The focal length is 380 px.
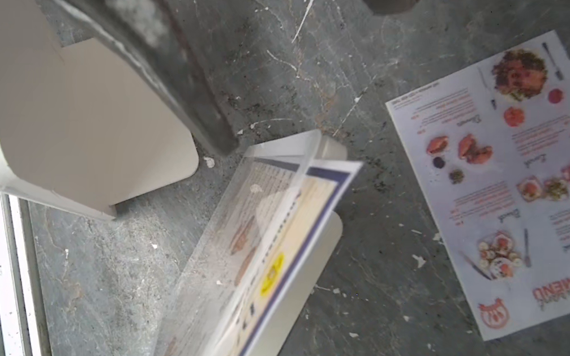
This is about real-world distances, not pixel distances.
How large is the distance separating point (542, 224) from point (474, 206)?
0.051m

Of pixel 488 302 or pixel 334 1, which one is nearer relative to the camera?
pixel 488 302

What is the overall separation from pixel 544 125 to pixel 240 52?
0.848 feet

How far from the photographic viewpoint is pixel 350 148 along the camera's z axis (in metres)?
0.345

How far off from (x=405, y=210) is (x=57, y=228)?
32.7cm

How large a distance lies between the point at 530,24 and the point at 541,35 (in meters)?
0.012

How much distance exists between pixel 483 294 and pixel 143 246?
0.293m

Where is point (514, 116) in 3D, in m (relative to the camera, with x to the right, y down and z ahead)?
(0.182, -0.046, 0.342)

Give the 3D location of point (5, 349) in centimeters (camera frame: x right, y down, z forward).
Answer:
(-28.1, 16.2, 34.2)

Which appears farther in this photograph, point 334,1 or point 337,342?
point 334,1

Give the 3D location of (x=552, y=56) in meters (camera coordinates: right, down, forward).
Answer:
(0.211, -0.091, 0.344)

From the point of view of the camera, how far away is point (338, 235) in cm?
33.6

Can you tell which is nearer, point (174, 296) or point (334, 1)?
point (174, 296)

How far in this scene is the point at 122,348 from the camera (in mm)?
338

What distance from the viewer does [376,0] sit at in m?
0.110

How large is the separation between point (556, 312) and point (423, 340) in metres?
0.101

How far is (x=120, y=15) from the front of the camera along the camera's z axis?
0.221 ft

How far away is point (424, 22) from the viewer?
13.80 inches

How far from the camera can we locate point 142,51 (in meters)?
0.073

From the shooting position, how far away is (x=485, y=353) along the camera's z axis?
0.328m

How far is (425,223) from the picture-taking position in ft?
1.110
